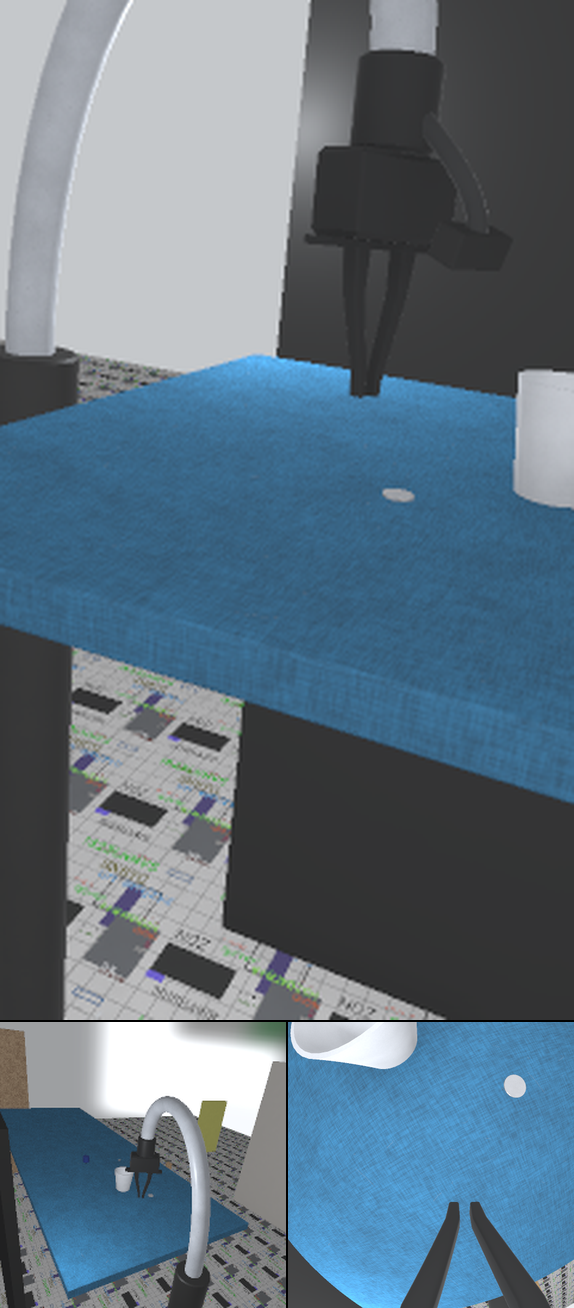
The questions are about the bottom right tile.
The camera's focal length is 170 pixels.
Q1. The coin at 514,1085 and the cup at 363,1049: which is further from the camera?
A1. It's the coin.

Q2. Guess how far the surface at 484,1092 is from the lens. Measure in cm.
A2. That's 12.9cm.

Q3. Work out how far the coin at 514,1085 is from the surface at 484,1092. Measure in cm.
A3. They're about 2.8cm apart.

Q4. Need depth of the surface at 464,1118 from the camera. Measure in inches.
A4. It's 5.4in away.

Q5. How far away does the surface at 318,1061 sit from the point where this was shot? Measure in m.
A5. The depth is 0.130m.

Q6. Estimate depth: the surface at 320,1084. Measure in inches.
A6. The camera is 5.4in from the surface at 320,1084.

